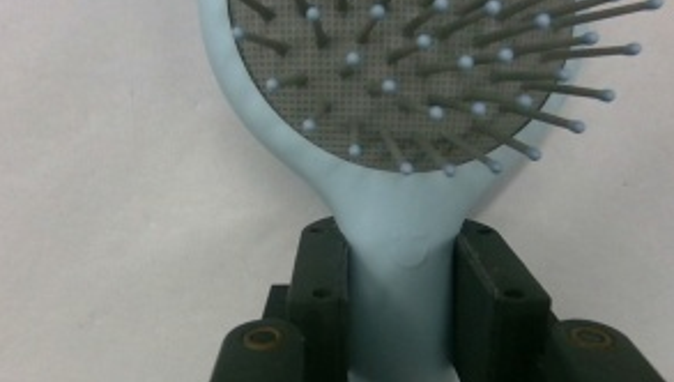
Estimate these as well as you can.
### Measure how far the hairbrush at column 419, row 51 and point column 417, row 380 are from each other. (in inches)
Somewhere around 2.3 in.

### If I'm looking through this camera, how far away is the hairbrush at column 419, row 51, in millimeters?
84 mm from the camera.

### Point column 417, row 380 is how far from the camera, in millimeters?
I'd say 87 mm.

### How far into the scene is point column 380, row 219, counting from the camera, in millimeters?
I'd estimate 87 mm.

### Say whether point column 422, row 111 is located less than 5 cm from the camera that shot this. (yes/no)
no

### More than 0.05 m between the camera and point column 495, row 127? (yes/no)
yes

